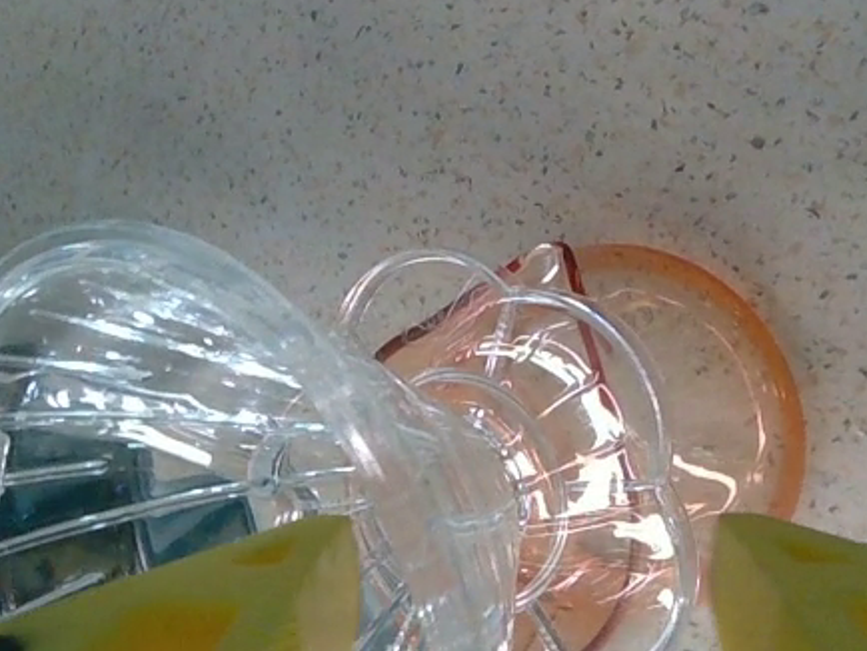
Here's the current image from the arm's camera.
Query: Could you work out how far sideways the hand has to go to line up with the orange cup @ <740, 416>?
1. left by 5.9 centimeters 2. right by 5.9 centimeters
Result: 2
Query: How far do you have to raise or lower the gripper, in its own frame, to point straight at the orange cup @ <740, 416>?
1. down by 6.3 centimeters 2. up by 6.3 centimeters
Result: 1
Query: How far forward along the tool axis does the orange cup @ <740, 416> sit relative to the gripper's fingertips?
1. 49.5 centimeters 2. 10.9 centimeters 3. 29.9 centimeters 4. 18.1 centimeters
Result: 2
